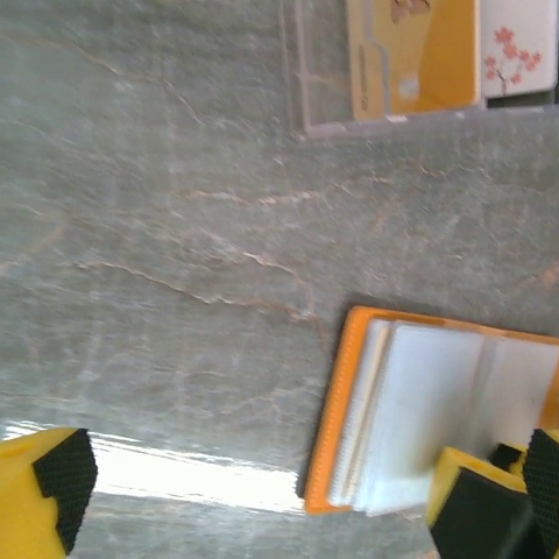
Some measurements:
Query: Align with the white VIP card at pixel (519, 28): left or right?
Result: Right.
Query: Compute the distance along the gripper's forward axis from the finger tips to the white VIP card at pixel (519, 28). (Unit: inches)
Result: 4.8 inches.
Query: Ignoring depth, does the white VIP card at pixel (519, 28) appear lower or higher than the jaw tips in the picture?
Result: Higher.
